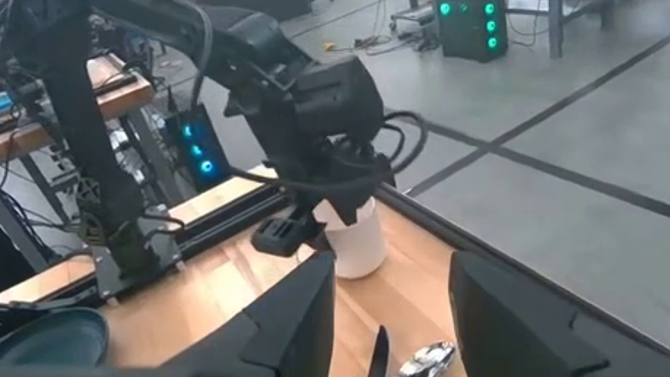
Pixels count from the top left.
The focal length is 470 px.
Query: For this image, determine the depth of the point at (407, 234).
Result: I'd estimate 66.6 centimetres.
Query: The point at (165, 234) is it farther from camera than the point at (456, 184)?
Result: nope
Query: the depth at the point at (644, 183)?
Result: Roughly 195.8 centimetres.
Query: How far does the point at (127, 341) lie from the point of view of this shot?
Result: 63.3 centimetres, roughly.
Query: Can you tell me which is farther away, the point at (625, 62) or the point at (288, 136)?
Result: The point at (625, 62) lies farther out.
